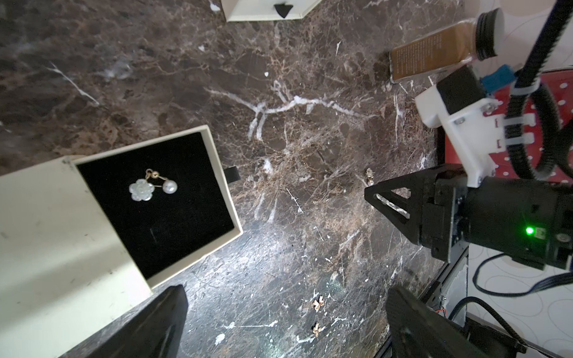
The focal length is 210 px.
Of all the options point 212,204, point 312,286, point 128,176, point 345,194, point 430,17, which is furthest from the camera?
point 430,17

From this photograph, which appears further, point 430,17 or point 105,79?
point 430,17

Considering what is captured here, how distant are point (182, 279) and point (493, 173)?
279mm

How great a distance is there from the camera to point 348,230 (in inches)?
10.69

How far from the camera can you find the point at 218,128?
0.541 ft

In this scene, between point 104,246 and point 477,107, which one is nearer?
point 104,246

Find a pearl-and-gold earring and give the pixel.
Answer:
(370,174)

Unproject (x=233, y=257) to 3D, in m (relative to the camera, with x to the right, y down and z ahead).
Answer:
(-0.047, 0.065, 0.181)

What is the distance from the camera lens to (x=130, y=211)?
0.118m

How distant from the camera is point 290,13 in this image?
0.176 metres

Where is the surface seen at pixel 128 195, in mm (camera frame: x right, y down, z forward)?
(-91, 9, 117)

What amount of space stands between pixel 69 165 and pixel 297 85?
176 mm

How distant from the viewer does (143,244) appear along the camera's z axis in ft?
0.407

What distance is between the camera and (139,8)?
130 millimetres

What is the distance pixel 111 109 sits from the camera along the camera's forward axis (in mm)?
126

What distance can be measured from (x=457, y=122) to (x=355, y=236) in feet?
0.547

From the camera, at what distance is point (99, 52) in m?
0.121

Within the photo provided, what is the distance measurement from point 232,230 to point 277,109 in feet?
0.363
